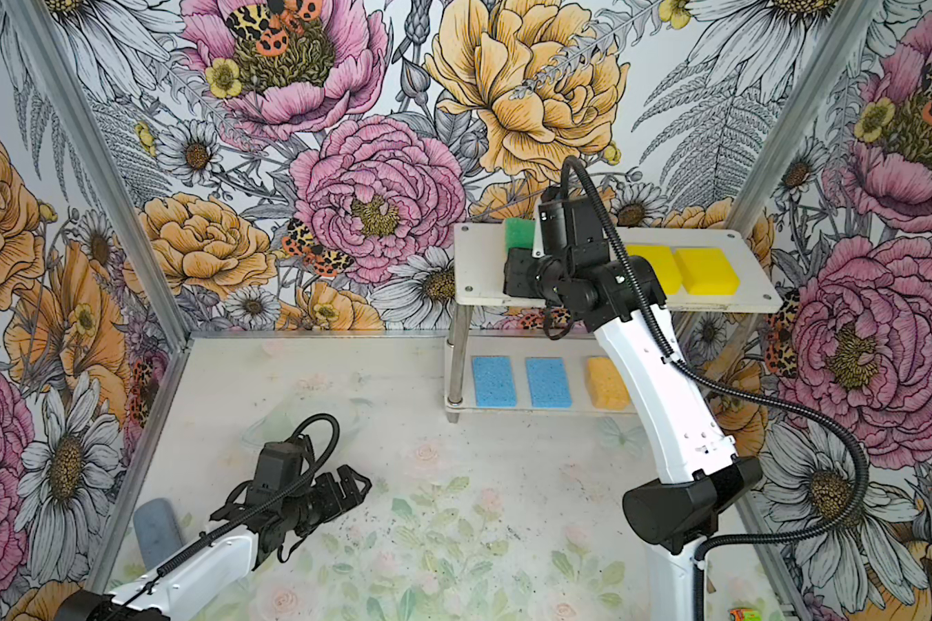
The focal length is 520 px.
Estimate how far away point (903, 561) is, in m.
0.717
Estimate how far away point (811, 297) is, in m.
0.880
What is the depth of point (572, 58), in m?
0.851
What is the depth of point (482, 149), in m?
0.957
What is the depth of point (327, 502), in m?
0.792
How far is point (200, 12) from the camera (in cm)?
79.9
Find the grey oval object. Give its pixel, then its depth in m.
(157, 528), 0.906 m
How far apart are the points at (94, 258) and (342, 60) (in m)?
0.561
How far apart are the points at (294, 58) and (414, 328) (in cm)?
62.0
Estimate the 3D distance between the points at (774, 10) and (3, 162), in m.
1.157
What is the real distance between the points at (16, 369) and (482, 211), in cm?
83.5
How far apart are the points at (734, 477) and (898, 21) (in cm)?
72.6
